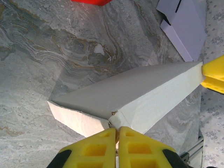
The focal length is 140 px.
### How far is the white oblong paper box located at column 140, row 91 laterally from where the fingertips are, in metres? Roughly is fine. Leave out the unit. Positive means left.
-0.02

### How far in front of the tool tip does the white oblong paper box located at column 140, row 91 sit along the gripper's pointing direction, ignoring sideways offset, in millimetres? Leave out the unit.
43

